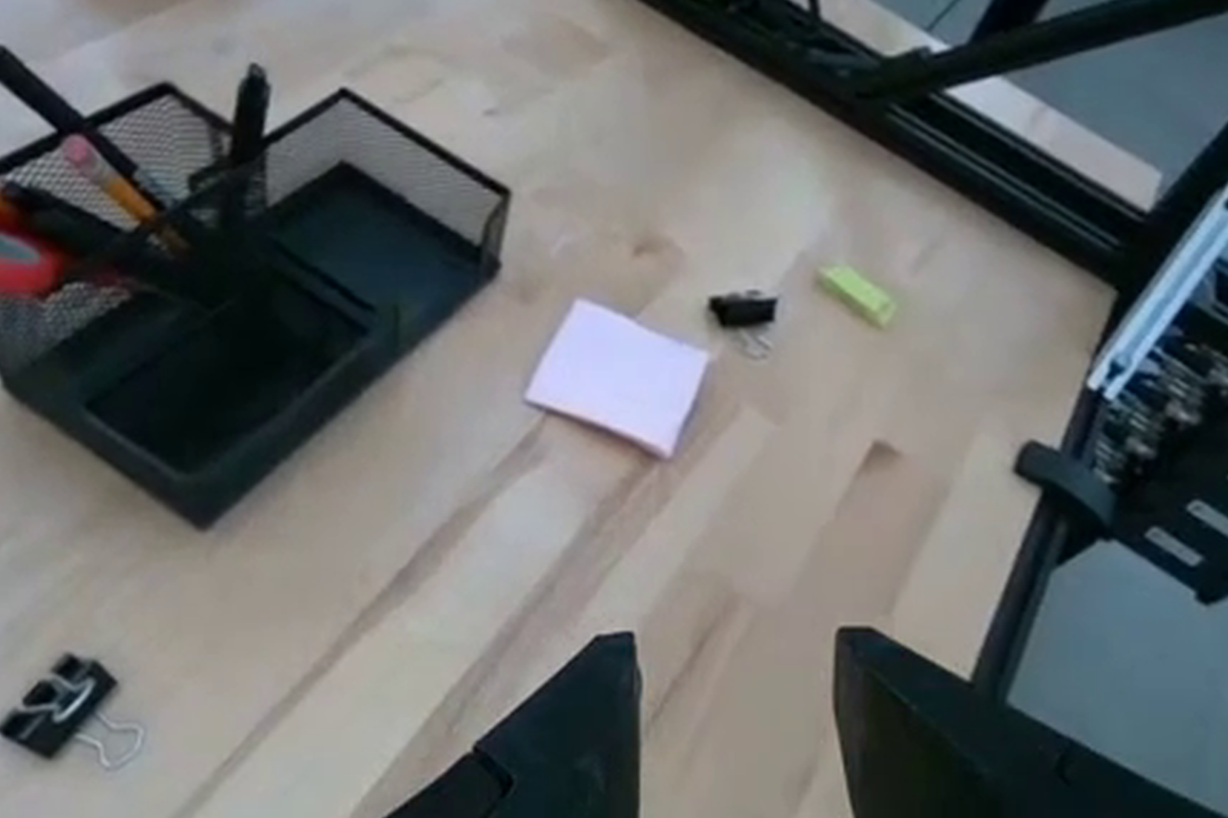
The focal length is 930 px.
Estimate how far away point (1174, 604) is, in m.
1.620
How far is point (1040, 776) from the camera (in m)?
0.069
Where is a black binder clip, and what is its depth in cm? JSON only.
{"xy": [58, 704], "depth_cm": 30.5}
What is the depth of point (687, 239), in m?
0.540
